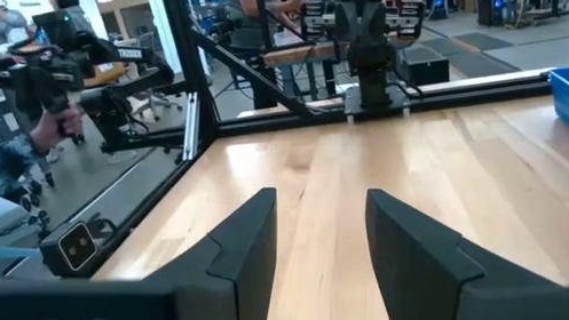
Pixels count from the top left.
(1) In this picture, how far from the camera is the surface at (265, 134) in cm? Roughly is fine. Format: JSON
Solution: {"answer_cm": 80}
(2) Say the depth of the surface at (442, 106). Measure in cm. Roughly is fine. Format: JSON
Solution: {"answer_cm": 72}
(3) What's the camera depth reading for the surface at (235, 5) in cm? Roughly is fine. Format: JSON
Solution: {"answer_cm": 219}
(4) Measure the surface at (265, 134) to the surface at (442, 106), straight line. Measure in cm. Roughly is fine. Format: JSON
Solution: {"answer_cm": 36}
